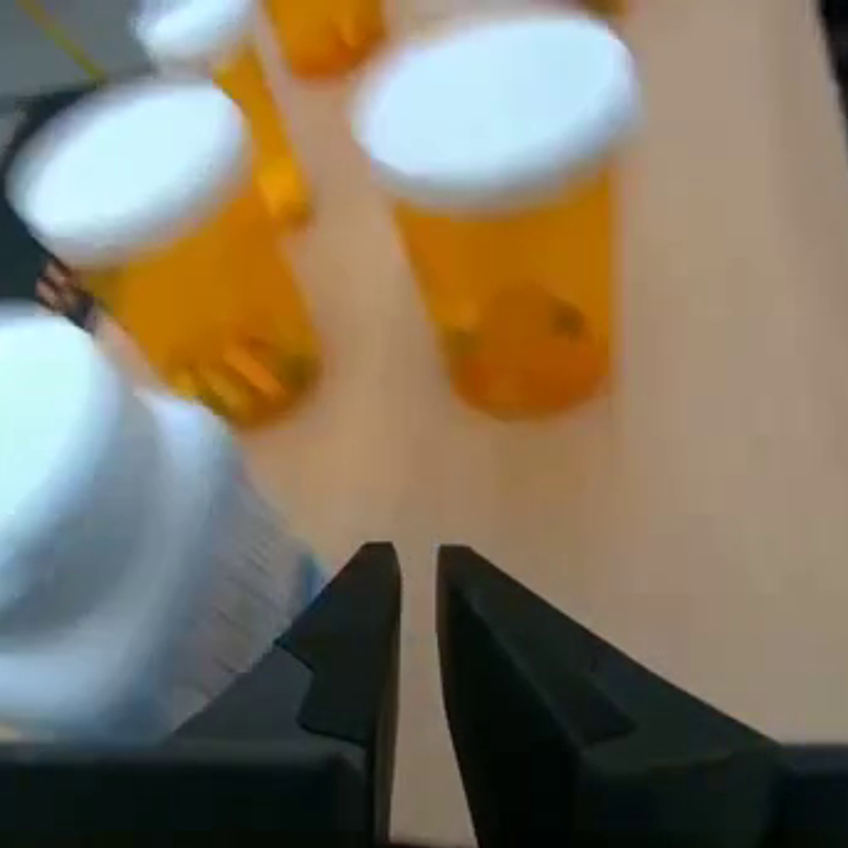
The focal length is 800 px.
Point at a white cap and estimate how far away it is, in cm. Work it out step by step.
Position in the image: (498, 102)
Endpoints: (362, 146), (636, 78)
Span in pixels = sqrt((636 - 362)^2 + (146 - 78)^2) = 282 px
True span ≈ 4.3 cm
Depth = focal length * true span / span in pixels = 800 * 4.3 / 282 = 12.2 cm
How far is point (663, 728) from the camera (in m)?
0.06
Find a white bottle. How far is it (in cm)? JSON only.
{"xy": [30, 508], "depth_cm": 7.9}
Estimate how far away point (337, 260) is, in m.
0.21
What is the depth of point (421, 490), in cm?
16.1
